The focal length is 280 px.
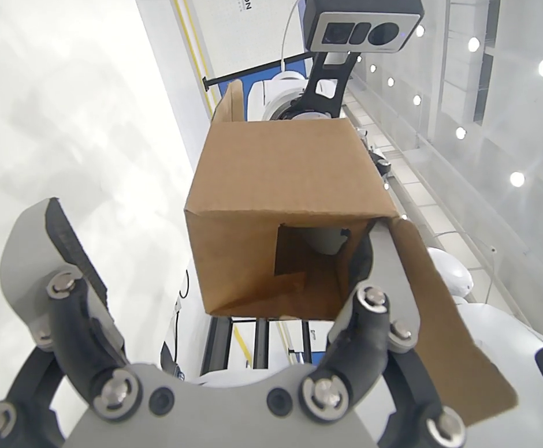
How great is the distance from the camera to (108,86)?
1.251 ft

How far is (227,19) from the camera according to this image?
2.456m

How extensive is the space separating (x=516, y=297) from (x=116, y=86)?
5.967 meters

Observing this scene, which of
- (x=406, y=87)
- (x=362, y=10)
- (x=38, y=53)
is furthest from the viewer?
(x=406, y=87)

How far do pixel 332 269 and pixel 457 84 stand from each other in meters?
5.999

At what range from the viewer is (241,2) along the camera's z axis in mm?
2369

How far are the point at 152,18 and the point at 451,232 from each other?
18.851ft

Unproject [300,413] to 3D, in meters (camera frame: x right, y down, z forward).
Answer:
(0.006, 0.039, 0.059)

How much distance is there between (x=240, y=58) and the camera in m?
2.692

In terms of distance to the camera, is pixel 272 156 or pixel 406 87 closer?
pixel 272 156

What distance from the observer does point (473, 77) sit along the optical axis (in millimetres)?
4466

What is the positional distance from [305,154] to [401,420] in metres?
0.102

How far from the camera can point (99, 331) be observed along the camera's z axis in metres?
0.067

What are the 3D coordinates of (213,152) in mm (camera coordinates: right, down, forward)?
(-28, -35, 131)

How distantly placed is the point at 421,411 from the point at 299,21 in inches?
123.83

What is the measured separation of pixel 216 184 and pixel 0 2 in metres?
0.337

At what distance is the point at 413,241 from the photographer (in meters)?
0.112

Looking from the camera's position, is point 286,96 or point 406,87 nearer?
point 286,96

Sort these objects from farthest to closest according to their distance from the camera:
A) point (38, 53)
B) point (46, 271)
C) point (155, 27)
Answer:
point (155, 27) → point (38, 53) → point (46, 271)

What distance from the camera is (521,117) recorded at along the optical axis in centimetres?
395.1

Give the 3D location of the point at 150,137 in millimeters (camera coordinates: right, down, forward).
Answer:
(-236, -170, 506)

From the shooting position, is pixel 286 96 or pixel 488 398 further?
pixel 286 96

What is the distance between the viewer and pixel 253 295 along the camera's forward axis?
15.5 centimetres
